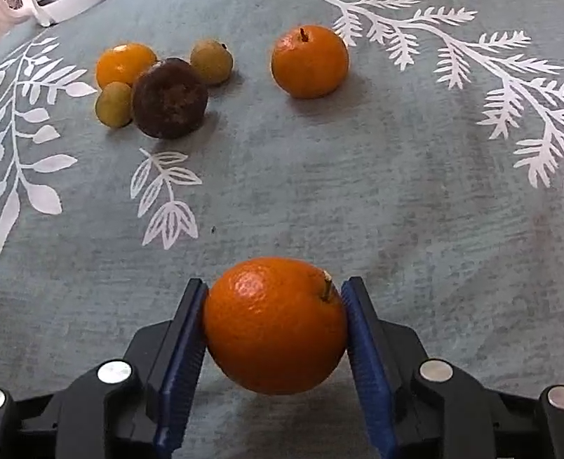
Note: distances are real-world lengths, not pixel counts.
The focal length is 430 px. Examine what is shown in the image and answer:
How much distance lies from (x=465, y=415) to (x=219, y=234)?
13.2 cm

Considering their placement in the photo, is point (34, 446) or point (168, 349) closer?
point (34, 446)

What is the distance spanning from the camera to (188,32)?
0.982 ft

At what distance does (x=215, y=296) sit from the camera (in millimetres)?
105

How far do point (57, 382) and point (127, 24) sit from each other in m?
0.32

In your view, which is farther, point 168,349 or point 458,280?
point 458,280

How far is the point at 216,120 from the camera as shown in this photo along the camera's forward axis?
226 mm

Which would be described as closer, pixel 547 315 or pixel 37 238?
pixel 547 315

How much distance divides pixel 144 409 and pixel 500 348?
106mm

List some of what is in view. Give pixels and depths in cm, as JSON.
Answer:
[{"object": "tablecloth", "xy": [419, 173], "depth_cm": 17.0}]

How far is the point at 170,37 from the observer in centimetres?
30.2

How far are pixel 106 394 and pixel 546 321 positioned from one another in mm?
128

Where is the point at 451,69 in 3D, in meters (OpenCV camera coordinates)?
(0.088, -0.080, 0.200)

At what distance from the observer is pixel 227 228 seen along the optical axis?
181 millimetres

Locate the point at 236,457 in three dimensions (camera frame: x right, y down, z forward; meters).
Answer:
(-0.014, 0.072, 0.121)

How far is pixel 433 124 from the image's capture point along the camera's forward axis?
18.2cm

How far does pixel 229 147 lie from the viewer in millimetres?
210

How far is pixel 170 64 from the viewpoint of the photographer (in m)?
0.21
